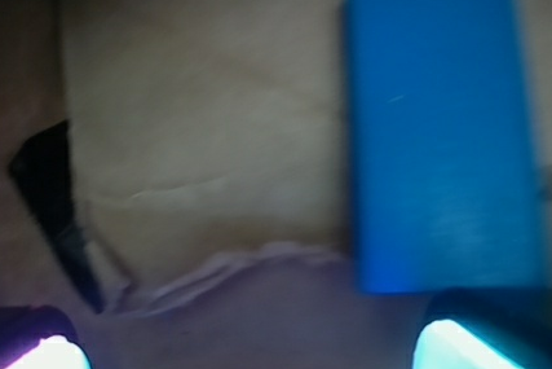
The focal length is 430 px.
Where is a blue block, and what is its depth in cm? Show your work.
Pixel: (447, 197)
Opposite edges: (351, 132), (527, 114)
Size in pixels = sqrt((527 - 351)^2 + (132 - 114)^2) = 177 px
True size ≈ 3.1 cm
Distance = focal length * true size / size in pixels = 430 * 3.1 / 177 = 7.5 cm
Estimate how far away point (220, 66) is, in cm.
10.3
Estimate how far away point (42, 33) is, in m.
0.111
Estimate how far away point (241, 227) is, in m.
0.098
